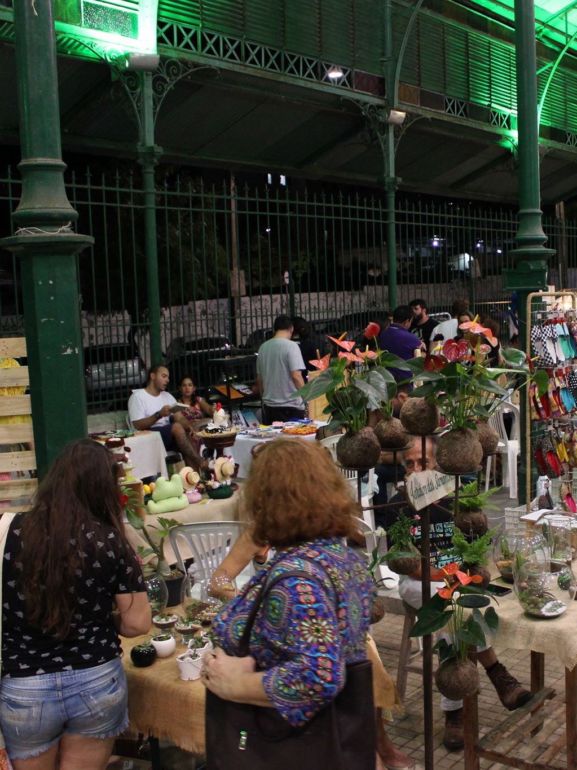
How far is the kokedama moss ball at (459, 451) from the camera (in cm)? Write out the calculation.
Edges: (435, 452), (482, 452)
Actual size ≈ 18.3 cm
Apparent size = 482 - 435 = 47 px
Focal length ≈ 930 px
Depth = focal length × actual size / apparent size = 930 × 18.3 / 47 = 362.1 cm
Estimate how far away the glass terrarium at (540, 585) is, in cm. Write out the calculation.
Edges: (543, 559), (543, 618)
Actual size ≈ 23.8 cm
Apparent size = 618 - 559 = 59 px
Depth = focal length × actual size / apparent size = 930 × 23.8 / 59 = 375.2 cm
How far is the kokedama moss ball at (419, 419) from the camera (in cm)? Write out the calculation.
Edges: (399, 416), (439, 416)
Actual size ≈ 15.7 cm
Apparent size = 439 - 399 = 40 px
Depth = focal length × actual size / apparent size = 930 × 15.7 / 40 = 365.0 cm
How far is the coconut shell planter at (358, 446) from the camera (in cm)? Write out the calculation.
Edges: (336, 448), (381, 448)
Actual size ≈ 17.9 cm
Apparent size = 381 - 336 = 45 px
Depth = focal length × actual size / apparent size = 930 × 17.9 / 45 = 369.9 cm
